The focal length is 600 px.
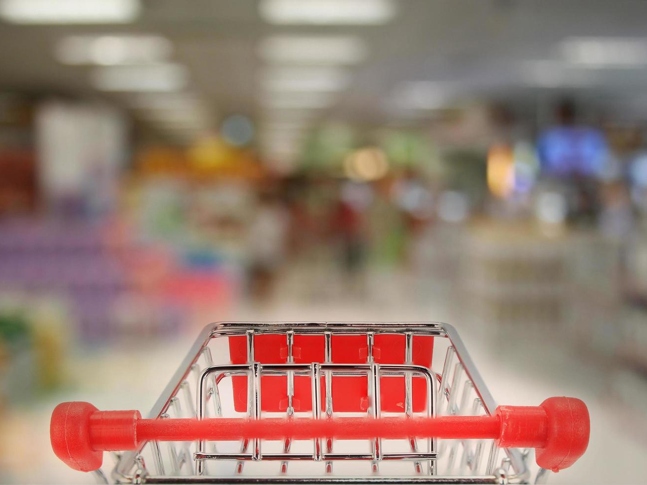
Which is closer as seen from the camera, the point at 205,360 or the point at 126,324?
the point at 205,360

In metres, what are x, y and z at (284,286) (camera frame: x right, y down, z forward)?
(-0.36, 0.40, 5.56)

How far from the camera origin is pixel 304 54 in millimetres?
6818

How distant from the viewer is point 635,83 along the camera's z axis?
27.0 ft

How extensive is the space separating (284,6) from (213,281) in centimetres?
292

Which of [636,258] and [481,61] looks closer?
[636,258]

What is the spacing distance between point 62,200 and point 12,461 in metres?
6.52

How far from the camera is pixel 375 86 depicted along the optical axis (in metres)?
8.89

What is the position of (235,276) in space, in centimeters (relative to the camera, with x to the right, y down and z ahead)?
(-103, 40, 708)

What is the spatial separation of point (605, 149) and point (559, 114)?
3.02 feet

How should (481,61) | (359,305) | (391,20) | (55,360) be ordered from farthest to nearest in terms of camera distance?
(481,61) > (391,20) > (55,360) > (359,305)

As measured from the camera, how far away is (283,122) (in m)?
12.5

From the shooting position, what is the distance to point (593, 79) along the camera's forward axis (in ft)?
26.3

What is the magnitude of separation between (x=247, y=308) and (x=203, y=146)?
421 inches

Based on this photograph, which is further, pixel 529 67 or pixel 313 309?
pixel 529 67

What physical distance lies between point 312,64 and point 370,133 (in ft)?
20.6

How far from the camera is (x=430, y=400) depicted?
0.94 meters

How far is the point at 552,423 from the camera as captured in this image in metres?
0.80

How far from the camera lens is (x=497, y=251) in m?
6.10

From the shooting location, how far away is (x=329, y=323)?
984 mm

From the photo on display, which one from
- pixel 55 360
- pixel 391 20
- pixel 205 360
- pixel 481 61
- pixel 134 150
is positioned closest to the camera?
pixel 205 360

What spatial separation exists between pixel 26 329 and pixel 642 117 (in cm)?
1043

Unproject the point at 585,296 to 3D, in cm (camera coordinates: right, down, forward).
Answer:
(238, 49, 547)
